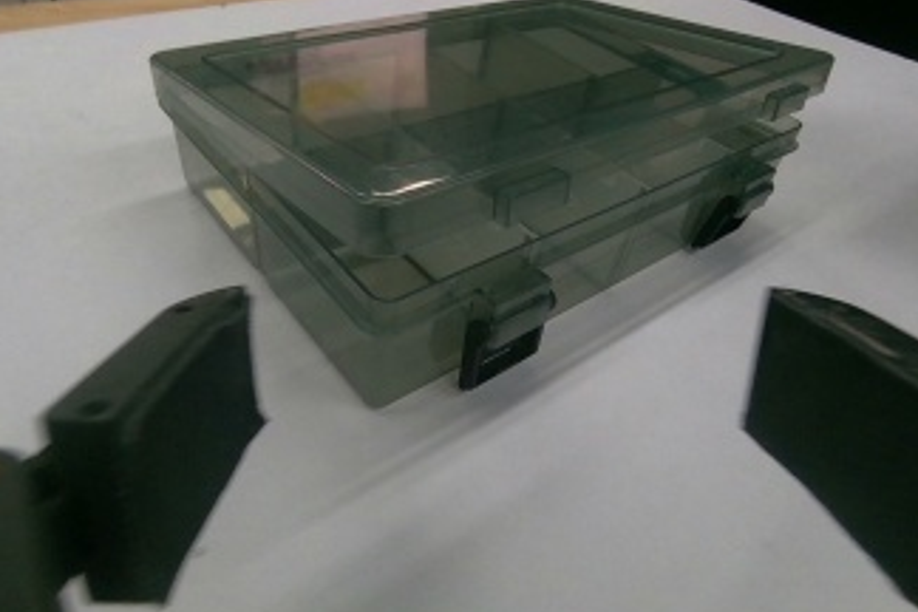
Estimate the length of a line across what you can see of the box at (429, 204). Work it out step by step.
Physical span ~ 19.6 cm
Edges: (231, 233), (787, 153)
Span in pixels = sqrt((787 - 231)**2 + (233 - 153)**2) = 562 px
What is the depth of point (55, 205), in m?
0.212
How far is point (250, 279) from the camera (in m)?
0.196
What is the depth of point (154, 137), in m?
0.249
